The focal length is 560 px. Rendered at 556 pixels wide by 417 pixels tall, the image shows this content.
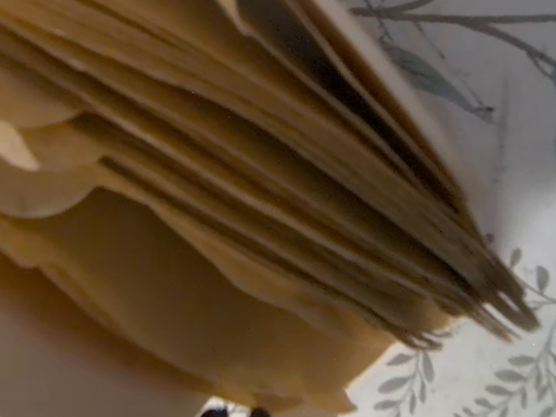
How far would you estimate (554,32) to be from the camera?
0.141m

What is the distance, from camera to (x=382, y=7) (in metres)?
0.148

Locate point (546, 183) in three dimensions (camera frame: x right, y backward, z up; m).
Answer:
(0.067, -0.147, 0.007)

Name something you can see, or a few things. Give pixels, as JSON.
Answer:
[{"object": "coffee filter", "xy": [139, 117]}]

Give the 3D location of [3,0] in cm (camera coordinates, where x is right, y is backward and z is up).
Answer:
(-3.2, -6.1, 2.3)

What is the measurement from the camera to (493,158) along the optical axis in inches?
5.85

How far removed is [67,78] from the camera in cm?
6.4

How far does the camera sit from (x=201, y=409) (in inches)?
4.04

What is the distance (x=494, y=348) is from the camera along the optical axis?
15.6 centimetres

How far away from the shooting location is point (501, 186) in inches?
5.87

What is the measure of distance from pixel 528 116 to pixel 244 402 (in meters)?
0.095

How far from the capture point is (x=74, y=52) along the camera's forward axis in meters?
0.063
